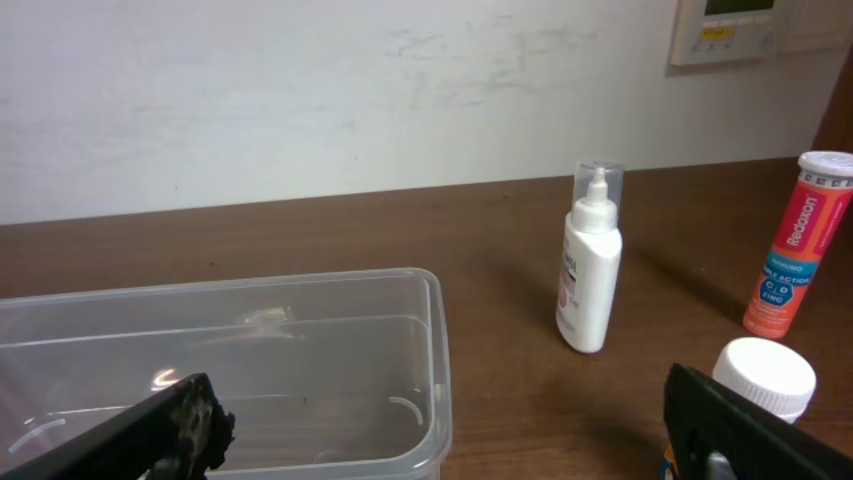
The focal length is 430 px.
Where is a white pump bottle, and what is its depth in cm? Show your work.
Location: (591, 272)
Edges: (561, 254), (621, 260)
Size in the image = √((621 − 561)² + (260 − 254)²) = 60 px
True size ≈ 3.8 cm
Distance from the camera = focal length × true size ÷ size in the image = 430 × 3.8 ÷ 60 = 27.2 cm
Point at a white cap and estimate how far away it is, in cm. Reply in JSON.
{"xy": [764, 378], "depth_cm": 16.3}
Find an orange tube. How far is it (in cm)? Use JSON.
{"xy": [796, 247], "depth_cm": 28.8}
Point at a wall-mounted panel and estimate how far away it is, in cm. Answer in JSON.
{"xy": [727, 31], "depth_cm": 52.5}
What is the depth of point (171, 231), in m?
0.571
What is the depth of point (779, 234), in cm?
29.8
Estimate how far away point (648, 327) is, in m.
0.345
